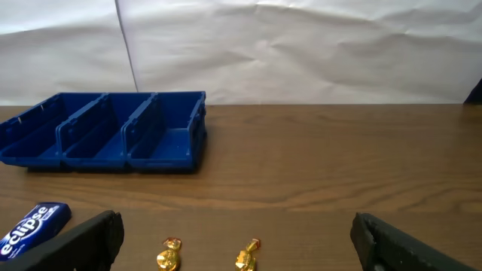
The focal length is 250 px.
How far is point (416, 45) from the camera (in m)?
0.524
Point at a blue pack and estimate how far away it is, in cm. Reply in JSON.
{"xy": [42, 223], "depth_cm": 27.1}
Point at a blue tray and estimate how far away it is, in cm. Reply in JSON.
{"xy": [106, 131], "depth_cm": 45.0}
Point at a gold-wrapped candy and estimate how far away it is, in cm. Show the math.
Pixel: (168, 258)
Endpoints: (159, 253), (179, 255)
Size in the image = √((179 − 159)² + (255 − 253)²) = 20 px
Real size ≈ 2.1 cm
Distance = focal length × real size / size in the image = 250 × 2.1 / 20 = 26.2 cm
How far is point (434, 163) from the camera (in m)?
0.400
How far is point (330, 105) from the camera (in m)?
0.605
